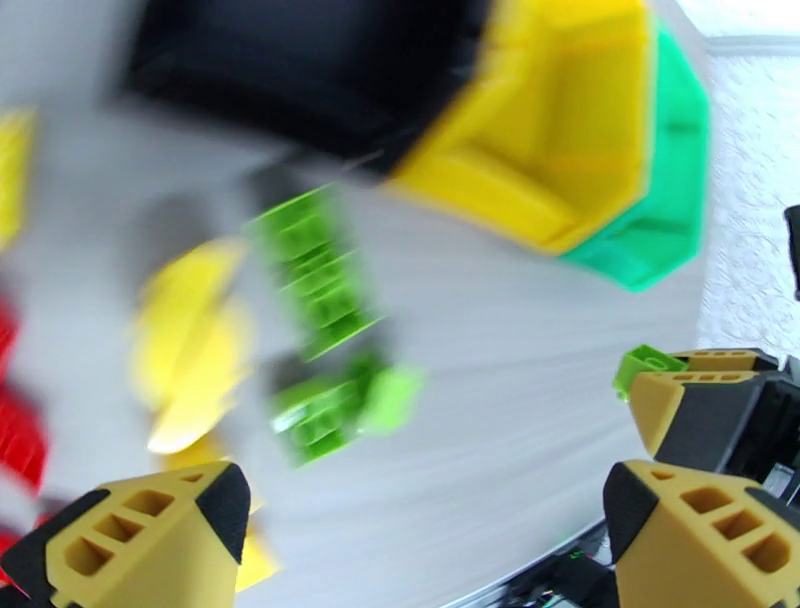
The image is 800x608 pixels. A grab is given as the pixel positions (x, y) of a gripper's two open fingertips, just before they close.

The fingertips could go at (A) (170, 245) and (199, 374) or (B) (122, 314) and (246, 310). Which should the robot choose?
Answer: B

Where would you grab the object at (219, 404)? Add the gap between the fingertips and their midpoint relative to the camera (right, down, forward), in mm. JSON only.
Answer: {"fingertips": [[115, 344], [254, 333]], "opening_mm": 63, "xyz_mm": [-94, 18, 153]}

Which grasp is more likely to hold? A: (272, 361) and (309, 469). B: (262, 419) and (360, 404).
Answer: A

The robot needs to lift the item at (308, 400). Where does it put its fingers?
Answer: [[254, 436], [409, 364]]

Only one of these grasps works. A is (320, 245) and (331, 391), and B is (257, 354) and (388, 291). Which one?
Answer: B

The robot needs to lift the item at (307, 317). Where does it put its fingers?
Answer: [[251, 293], [355, 244]]

